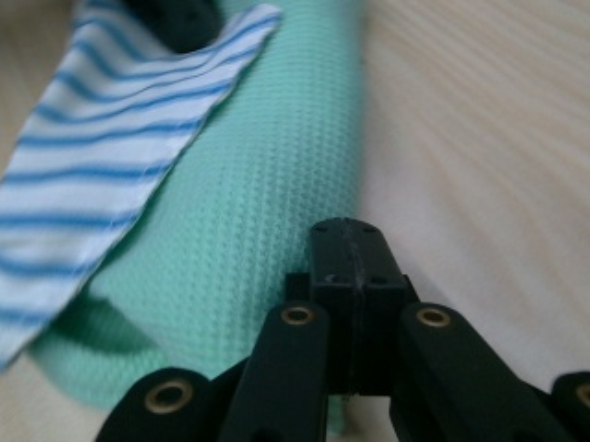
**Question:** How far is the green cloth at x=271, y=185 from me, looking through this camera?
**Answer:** around 97 mm

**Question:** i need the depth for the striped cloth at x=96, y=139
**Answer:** around 145 mm

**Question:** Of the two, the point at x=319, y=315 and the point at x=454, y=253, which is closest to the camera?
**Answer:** the point at x=319, y=315

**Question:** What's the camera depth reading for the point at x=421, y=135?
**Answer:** around 143 mm

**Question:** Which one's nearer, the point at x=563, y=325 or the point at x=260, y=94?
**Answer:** the point at x=563, y=325

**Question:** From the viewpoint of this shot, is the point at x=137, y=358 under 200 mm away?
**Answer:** yes

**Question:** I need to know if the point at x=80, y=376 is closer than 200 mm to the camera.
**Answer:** yes

